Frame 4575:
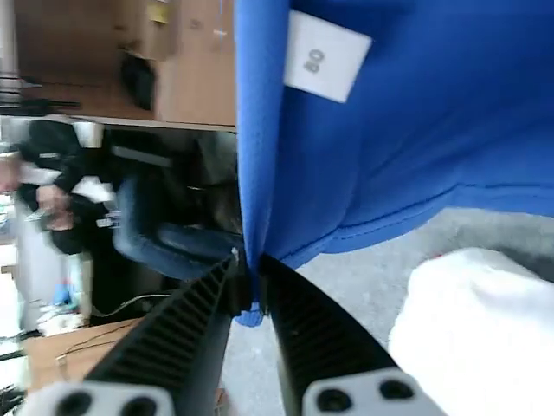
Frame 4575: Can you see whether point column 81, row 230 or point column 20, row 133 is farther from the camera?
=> point column 81, row 230
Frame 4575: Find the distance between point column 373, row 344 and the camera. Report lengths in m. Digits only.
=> 0.09
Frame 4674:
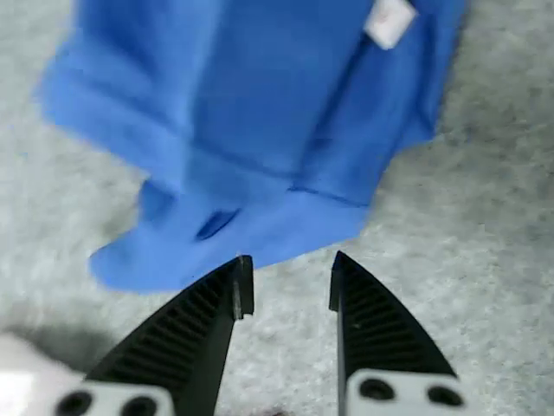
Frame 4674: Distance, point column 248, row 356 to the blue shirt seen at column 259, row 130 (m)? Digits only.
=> 0.12
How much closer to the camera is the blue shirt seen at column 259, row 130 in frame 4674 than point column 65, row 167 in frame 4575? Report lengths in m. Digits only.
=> 1.35
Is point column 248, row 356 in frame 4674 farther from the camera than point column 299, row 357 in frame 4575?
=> Yes.
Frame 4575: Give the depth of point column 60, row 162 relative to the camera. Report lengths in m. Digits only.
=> 1.52
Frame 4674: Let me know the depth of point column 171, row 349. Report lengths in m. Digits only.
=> 0.09
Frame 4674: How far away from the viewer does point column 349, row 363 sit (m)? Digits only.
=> 0.08
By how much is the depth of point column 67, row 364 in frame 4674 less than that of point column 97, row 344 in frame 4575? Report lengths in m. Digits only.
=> 1.44
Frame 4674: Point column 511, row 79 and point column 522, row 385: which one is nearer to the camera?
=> point column 511, row 79
